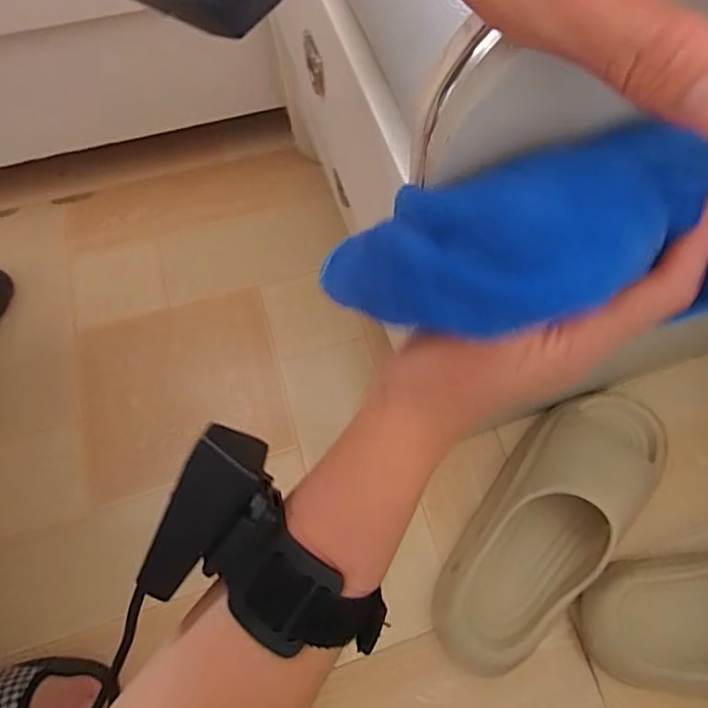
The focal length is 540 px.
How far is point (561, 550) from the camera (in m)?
0.446
